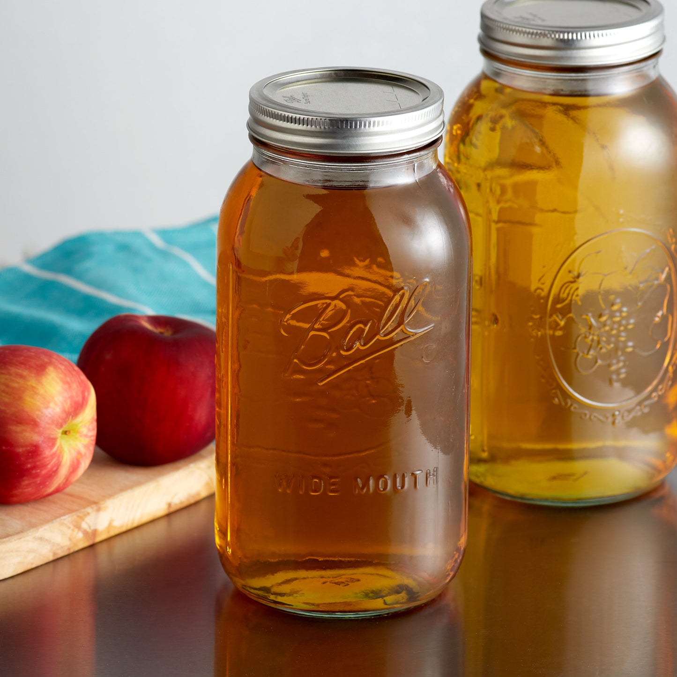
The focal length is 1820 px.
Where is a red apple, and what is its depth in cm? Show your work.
Position in the image: (152, 387)
Edge pixels: (141, 316), (163, 462)
Apparent size = √((163 − 141)² + (462 − 316)²) = 148 px
Physical size ≈ 8.1 cm
Depth = focal length × physical size ÷ apparent size = 1820 × 8.1 ÷ 148 = 99.6 cm
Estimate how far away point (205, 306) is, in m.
1.290
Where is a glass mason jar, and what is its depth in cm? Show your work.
Position in the image: (342, 348)
Edge pixels: (338, 613), (346, 72)
Apparent size = √((346 − 338)² + (613 − 72)²) = 541 px
Physical size ≈ 24.8 cm
Depth = focal length × physical size ÷ apparent size = 1820 × 24.8 ÷ 541 = 83.4 cm
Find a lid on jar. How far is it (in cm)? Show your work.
Position in the image: (346, 111)
Edge pixels: (249, 109), (443, 112)
Apparent size = √((443 − 249)² + (112 − 109)²) = 194 px
Physical size ≈ 8.6 cm
Depth = focal length × physical size ÷ apparent size = 1820 × 8.6 ÷ 194 = 80.7 cm
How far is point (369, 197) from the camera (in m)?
0.808
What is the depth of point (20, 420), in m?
0.930
